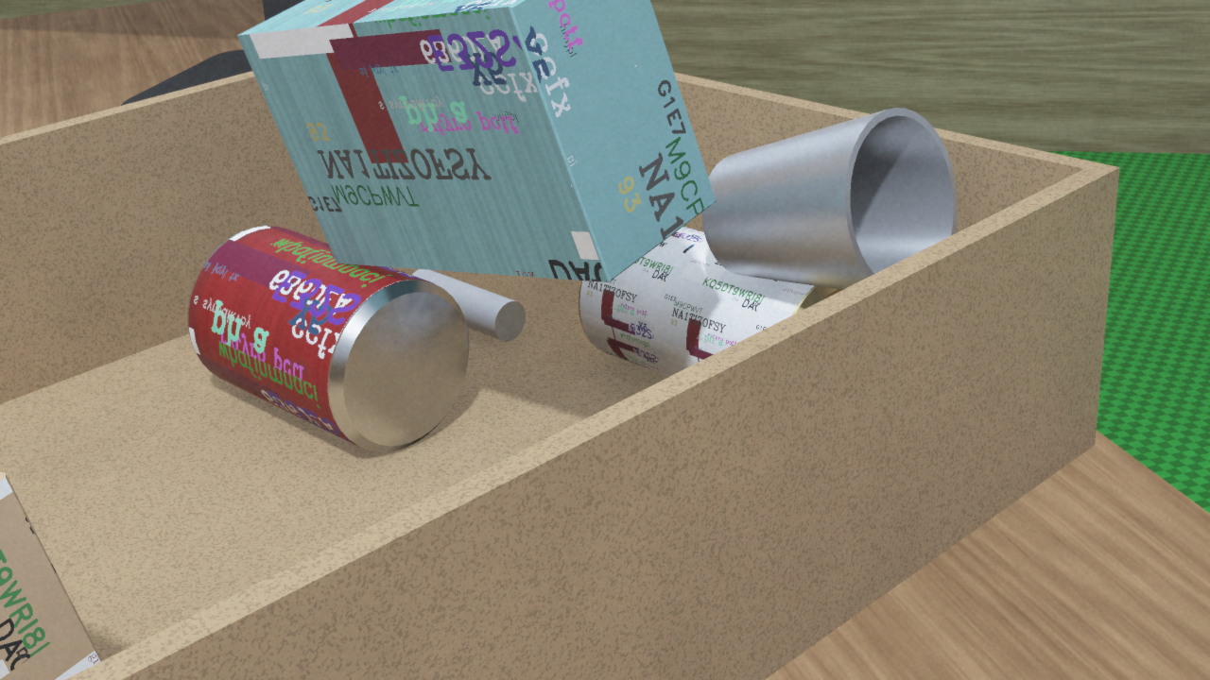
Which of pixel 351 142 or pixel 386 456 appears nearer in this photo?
pixel 351 142

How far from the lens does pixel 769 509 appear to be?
1.722 ft

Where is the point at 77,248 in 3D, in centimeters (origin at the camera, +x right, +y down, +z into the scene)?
(-24.2, -4.2, 76.5)

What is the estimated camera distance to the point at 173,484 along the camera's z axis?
0.681 meters

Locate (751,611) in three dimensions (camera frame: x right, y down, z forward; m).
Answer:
(0.047, 0.087, 0.533)

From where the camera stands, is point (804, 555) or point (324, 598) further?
point (804, 555)

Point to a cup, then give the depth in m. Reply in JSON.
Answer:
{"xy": [808, 204], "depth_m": 0.619}

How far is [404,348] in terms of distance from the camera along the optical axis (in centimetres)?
68.1

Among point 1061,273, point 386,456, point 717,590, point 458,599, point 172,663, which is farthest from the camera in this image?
point 386,456

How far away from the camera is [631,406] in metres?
0.469

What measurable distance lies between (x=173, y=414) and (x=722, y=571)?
1.060 feet

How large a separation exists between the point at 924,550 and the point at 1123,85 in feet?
8.019

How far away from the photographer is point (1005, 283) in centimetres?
59.5

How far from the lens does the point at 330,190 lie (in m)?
0.670

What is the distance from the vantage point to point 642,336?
0.723 m

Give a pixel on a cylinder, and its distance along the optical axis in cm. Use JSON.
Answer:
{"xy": [481, 307], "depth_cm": 79.3}

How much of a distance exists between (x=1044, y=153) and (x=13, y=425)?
0.455 m

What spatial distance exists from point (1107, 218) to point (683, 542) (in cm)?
24.6

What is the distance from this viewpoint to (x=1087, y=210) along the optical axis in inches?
24.63
